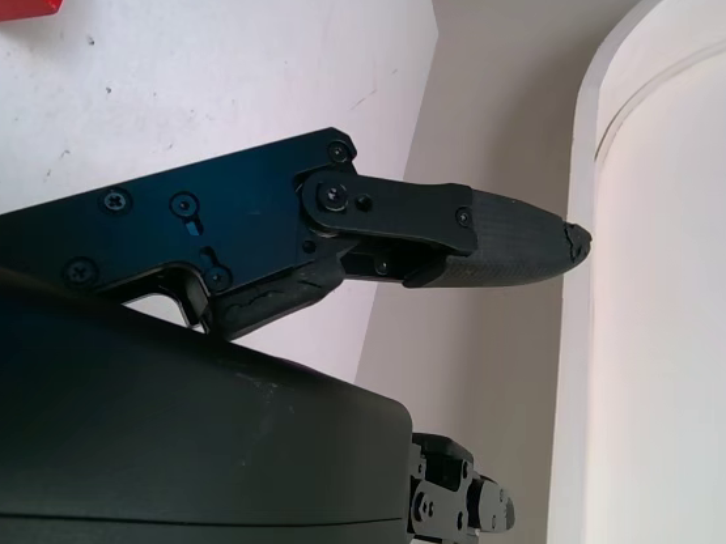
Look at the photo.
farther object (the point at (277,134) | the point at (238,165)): point at (277,134)
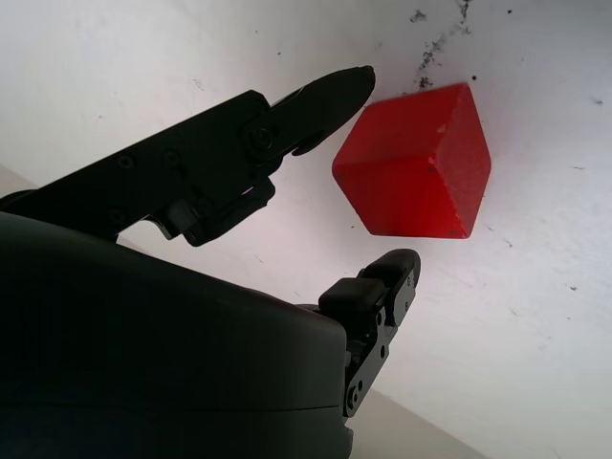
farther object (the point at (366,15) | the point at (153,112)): point at (153,112)
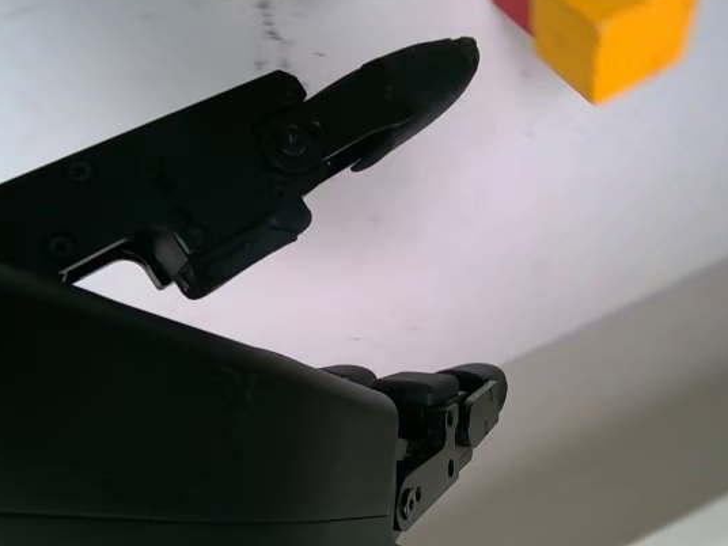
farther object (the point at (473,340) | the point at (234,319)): point at (473,340)
